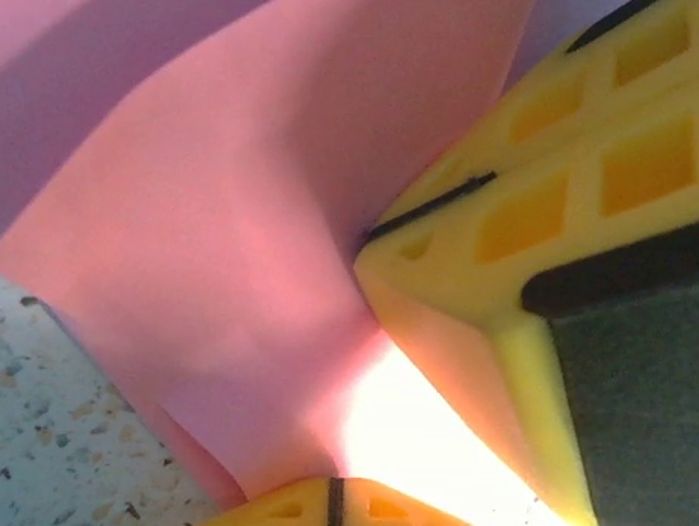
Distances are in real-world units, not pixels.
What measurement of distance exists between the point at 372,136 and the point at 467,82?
0.017 meters

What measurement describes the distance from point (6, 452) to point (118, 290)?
0.077ft

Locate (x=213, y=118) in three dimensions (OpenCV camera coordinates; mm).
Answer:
(-16, -17, 69)

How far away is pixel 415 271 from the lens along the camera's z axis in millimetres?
65

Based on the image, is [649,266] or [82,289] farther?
[82,289]

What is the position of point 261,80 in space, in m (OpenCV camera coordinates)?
(-0.011, -0.022, 0.071)

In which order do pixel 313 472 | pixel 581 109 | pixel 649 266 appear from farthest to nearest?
pixel 313 472 > pixel 581 109 > pixel 649 266

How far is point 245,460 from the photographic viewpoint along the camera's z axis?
82 mm

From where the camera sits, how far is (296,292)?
8.0 centimetres

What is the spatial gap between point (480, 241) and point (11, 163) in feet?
0.163

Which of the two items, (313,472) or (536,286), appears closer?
(536,286)

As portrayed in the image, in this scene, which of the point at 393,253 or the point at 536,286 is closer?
the point at 536,286

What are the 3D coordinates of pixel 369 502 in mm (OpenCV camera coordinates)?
(3, 33, 79)

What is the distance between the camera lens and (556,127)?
0.217 feet

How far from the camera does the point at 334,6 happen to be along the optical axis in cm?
7.3

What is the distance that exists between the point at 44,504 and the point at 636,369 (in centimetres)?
6.9

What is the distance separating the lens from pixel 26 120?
61 mm

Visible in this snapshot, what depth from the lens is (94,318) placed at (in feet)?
0.221

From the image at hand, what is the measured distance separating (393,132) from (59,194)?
0.043 m

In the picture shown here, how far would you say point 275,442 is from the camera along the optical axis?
0.275 feet

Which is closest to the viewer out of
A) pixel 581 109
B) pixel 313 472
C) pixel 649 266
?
pixel 649 266

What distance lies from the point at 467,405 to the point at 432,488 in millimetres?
41

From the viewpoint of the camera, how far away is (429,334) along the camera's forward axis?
0.213 feet
